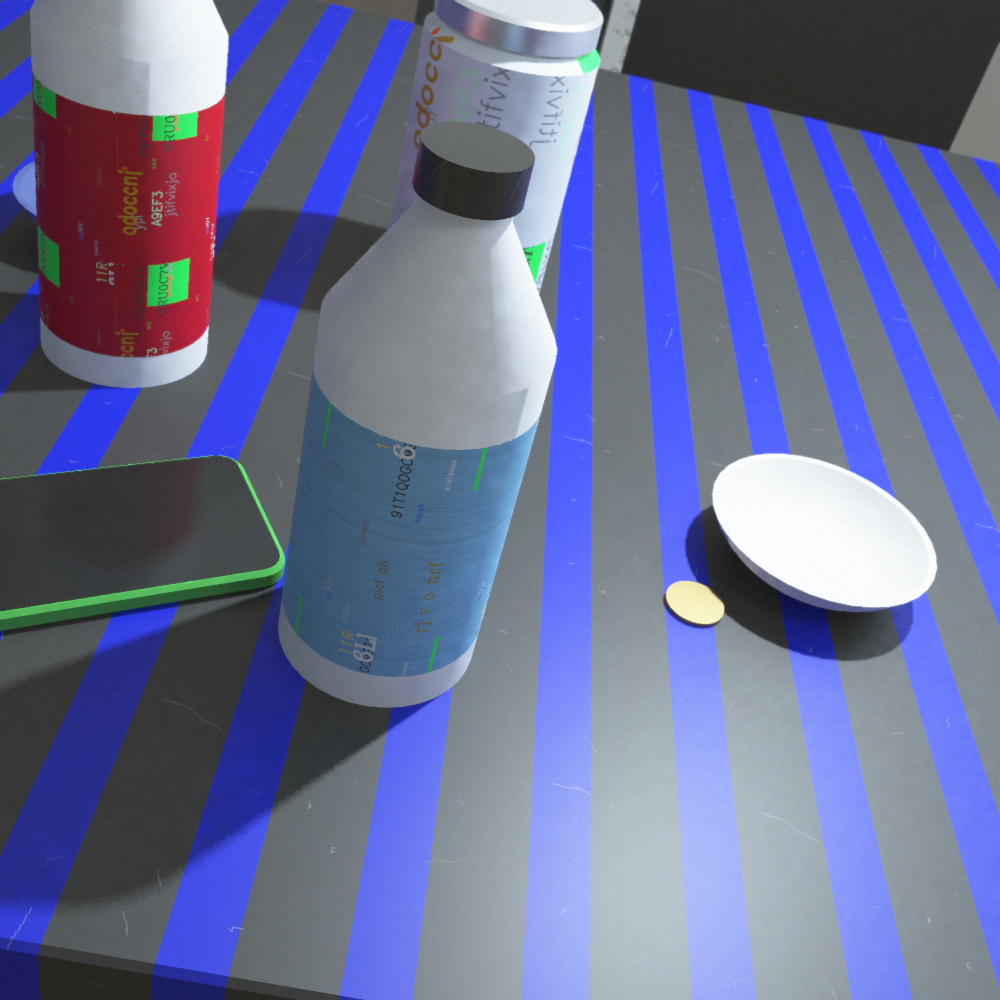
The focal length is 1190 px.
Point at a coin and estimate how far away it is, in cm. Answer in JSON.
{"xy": [694, 604], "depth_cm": 45.7}
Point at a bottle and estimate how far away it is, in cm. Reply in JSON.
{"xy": [417, 431], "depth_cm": 31.8}
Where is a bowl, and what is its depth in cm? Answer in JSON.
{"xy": [822, 533], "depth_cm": 50.8}
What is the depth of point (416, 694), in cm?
38.8
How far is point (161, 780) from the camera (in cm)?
34.8
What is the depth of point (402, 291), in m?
0.309
